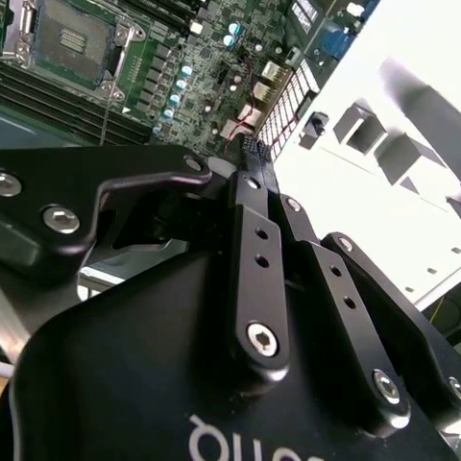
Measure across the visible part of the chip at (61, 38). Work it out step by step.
Physical size: about 5.9 cm
Endpoints: (35, 28), (107, 57)
Size in pixels = sqrt((107 - 35)^2 + (57 - 28)^2) = 78 px
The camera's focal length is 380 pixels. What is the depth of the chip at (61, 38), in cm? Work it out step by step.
Distance = focal length * physical size / size in pixels = 380 * 5.9 / 78 = 28.7 cm
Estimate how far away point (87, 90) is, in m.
0.329
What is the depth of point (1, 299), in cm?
7.0
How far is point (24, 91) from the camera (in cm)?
33.1
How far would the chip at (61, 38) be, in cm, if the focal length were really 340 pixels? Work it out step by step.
Distance = focal length * physical size / size in pixels = 340 * 5.9 / 78 = 25.7 cm
